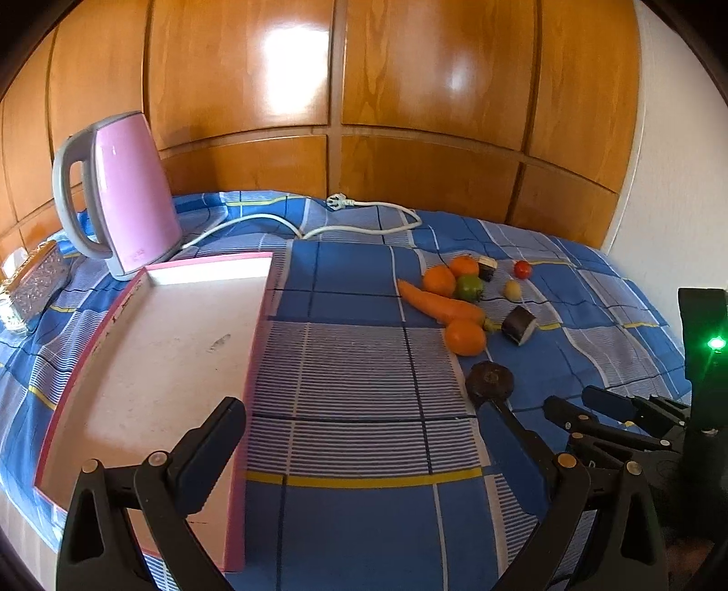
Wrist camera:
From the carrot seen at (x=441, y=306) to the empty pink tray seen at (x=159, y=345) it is 28.3 centimeters.
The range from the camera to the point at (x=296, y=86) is 34.4 centimeters.
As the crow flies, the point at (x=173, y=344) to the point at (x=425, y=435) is 23.3 centimeters.
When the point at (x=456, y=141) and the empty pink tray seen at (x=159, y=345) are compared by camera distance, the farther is the point at (x=456, y=141).
